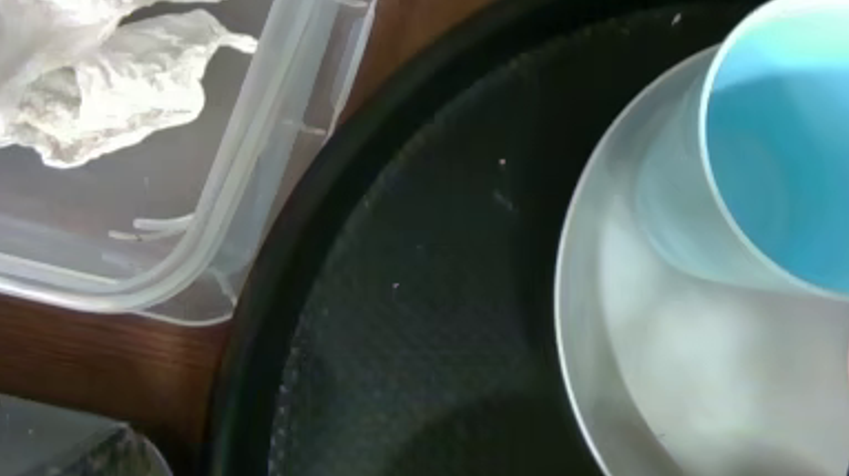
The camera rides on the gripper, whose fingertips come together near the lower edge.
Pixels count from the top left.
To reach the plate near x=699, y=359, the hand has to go right.
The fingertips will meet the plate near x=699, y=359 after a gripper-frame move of 6.6 cm right, 8.3 cm down and 12.7 cm forward.
